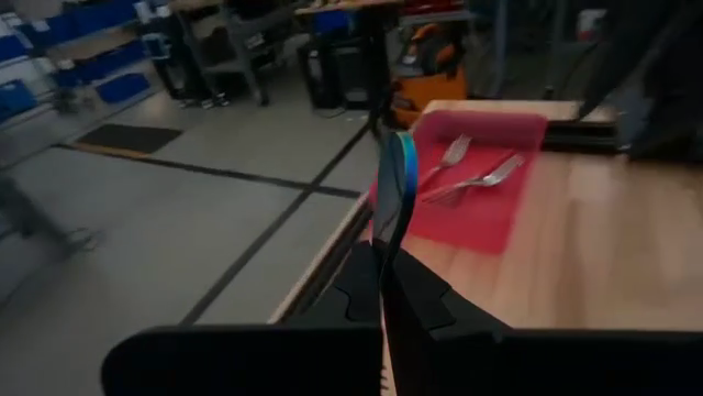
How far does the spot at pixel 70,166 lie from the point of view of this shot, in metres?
3.249 m.
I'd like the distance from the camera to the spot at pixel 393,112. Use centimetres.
238.4 cm.
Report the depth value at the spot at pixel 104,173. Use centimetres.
299.7 cm.
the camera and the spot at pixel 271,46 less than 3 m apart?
No.
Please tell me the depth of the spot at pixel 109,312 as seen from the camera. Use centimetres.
168.5 cm.
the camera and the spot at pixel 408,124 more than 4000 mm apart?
No.
